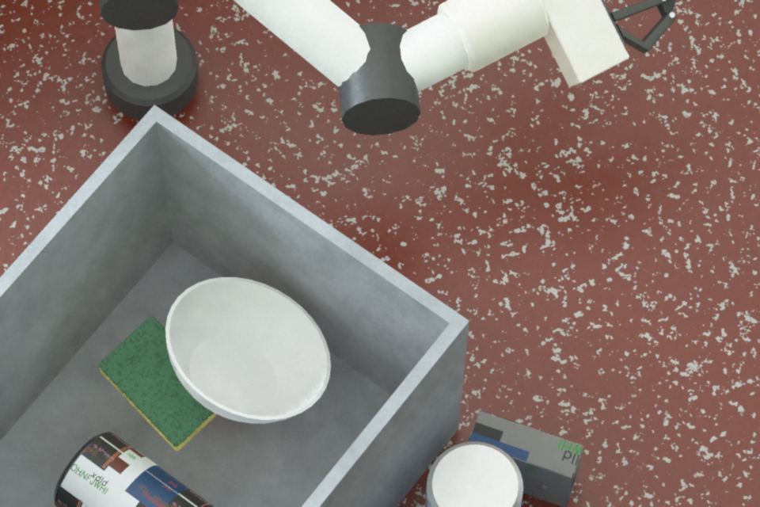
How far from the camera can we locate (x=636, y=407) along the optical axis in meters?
2.246

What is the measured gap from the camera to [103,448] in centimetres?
214.7

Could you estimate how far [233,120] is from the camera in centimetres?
235.4

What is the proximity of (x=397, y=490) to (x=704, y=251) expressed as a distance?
34.7 cm

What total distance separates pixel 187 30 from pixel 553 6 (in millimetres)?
374

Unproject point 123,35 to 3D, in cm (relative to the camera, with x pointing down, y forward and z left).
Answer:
(-18.0, 226.1, 21.2)

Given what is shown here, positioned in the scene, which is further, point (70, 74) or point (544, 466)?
point (70, 74)

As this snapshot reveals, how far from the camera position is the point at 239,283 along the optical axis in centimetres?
216.5

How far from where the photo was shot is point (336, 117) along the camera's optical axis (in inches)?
92.75

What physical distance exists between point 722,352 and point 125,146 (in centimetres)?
53.3

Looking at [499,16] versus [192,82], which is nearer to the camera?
[499,16]

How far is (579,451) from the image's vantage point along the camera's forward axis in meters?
2.155

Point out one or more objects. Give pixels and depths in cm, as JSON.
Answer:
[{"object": "sponge", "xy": [155, 384], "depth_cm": 214.7}]

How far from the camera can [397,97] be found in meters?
2.131

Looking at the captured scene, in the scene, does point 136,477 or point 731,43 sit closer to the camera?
point 136,477

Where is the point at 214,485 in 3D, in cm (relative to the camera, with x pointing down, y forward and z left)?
(18.7, 221.0, 13.3)

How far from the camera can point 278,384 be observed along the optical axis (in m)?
2.162

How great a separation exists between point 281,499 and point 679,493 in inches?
12.65
